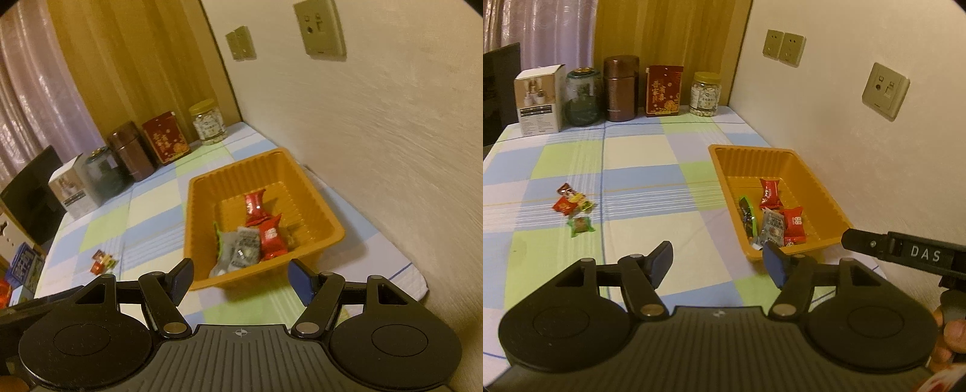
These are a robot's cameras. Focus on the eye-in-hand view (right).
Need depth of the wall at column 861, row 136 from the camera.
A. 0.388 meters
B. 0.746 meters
A
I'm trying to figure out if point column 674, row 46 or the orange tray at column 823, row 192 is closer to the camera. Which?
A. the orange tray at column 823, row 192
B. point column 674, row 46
A
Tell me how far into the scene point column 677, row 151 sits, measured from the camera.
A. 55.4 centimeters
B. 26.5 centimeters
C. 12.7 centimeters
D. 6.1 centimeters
A
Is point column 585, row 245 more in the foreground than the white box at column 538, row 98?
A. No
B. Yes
B
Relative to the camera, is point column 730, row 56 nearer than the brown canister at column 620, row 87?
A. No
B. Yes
A
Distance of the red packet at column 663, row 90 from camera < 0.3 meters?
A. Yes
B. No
B
